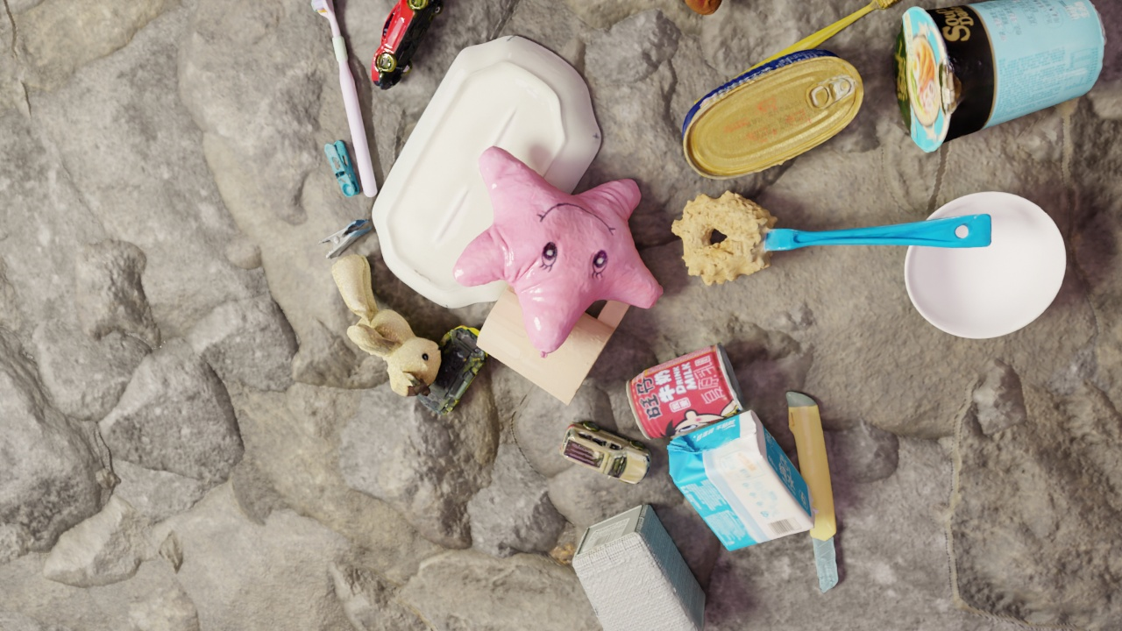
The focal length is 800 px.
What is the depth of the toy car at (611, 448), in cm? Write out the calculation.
Edges: (564, 435), (648, 468)
Real span: about 9.0 cm
Span in pixels = sqrt((648 - 564)^2 + (468 - 435)^2) = 90 px
Depth = focal length * real span / span in pixels = 800 * 9.0 / 90 = 80.0 cm
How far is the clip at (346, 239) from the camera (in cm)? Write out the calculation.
Edges: (326, 254), (373, 226)
Real span: about 5.5 cm
Span in pixels = sqrt((373 - 326)^2 + (254 - 226)^2) = 55 px
Depth = focal length * real span / span in pixels = 800 * 5.5 / 55 = 80.0 cm
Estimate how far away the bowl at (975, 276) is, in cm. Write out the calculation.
Edges: (904, 265), (1066, 265)
Real span: about 13.5 cm
Span in pixels = 1066 - 904 = 162 px
Depth = focal length * real span / span in pixels = 800 * 13.5 / 162 = 66.7 cm
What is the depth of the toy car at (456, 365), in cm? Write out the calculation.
Edges: (478, 328), (426, 408)
Real span: about 9.4 cm
Span in pixels = sqrt((478 - 426)^2 + (408 - 328)^2) = 95 px
Depth = focal length * real span / span in pixels = 800 * 9.4 / 95 = 79.2 cm
